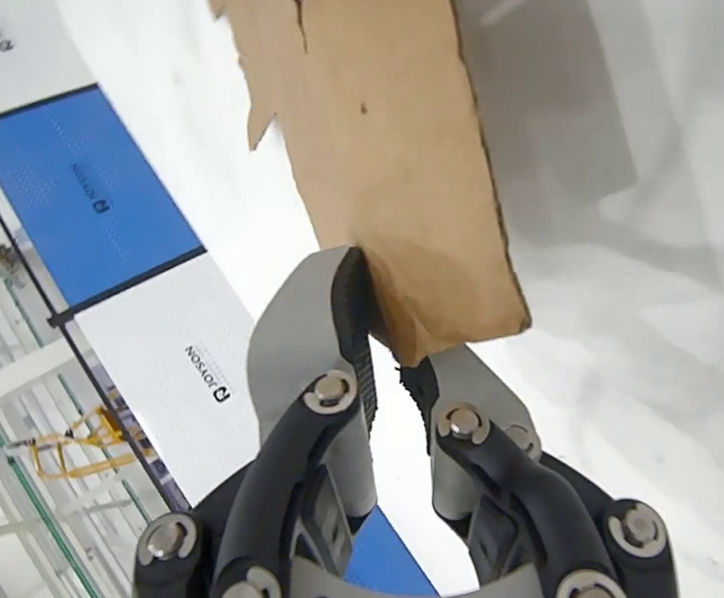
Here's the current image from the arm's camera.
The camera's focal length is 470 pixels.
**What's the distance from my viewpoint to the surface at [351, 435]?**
I'd estimate 0.09 meters.

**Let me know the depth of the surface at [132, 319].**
2.84 meters from the camera.

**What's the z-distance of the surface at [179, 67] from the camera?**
I'd estimate 0.30 meters.

